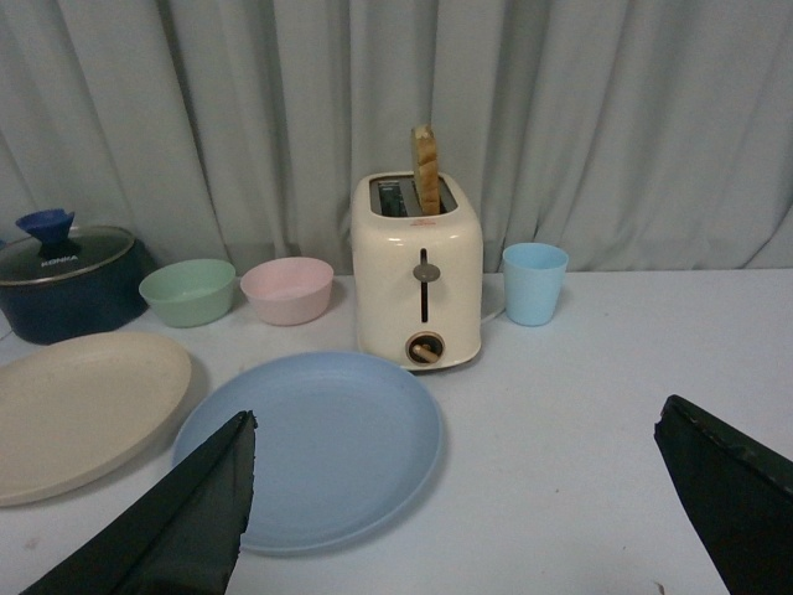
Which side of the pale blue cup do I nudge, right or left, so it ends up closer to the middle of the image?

right

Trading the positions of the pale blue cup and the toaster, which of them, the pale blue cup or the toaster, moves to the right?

the toaster

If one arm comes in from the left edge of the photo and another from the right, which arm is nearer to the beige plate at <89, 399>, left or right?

left

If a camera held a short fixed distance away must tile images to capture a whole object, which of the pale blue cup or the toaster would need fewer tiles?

the pale blue cup

